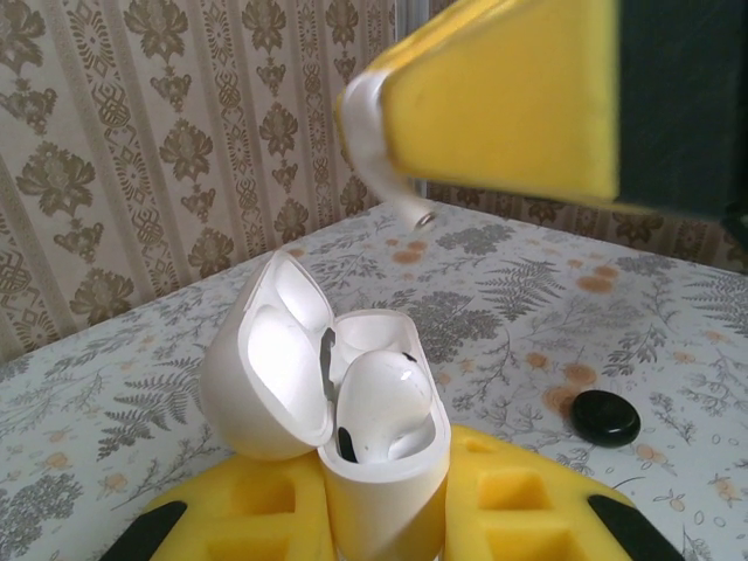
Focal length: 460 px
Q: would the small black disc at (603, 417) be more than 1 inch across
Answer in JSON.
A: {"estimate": true}
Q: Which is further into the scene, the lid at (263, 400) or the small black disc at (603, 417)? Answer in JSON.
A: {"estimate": "small black disc"}
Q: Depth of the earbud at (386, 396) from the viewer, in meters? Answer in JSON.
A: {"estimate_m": 0.068}
